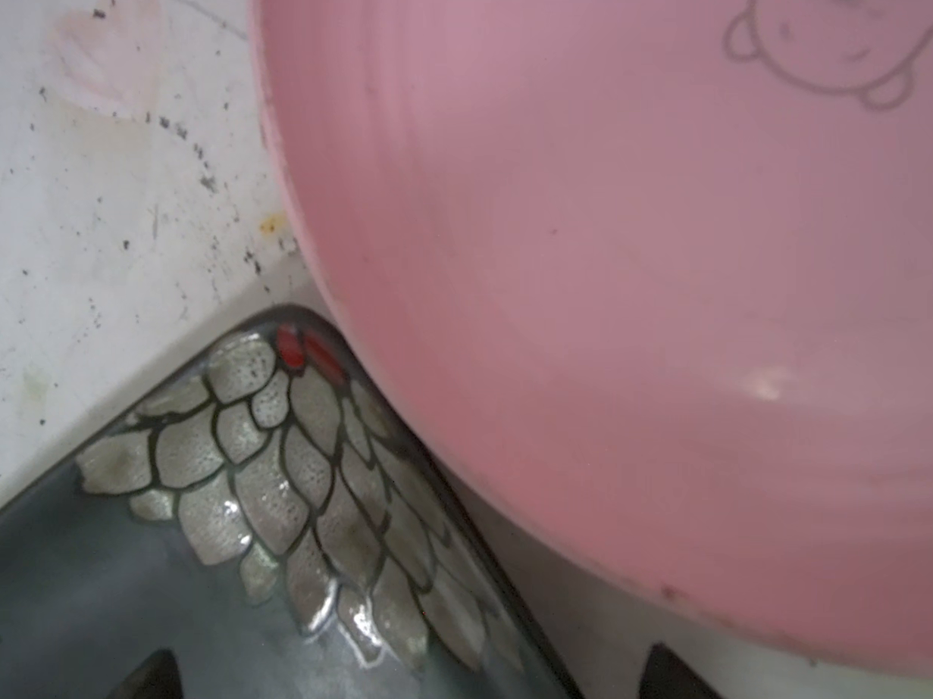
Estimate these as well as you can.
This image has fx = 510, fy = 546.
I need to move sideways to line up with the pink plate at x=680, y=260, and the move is 0.051m right.
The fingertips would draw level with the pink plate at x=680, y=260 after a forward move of 0.034m.
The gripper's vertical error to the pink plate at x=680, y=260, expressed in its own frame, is 0.064m up.
